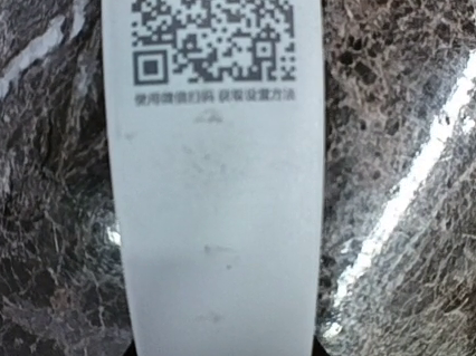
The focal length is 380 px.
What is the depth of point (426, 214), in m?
0.09
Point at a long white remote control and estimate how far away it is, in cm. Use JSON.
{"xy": [213, 69], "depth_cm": 5.7}
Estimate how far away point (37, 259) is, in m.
0.09
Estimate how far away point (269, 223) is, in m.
0.06
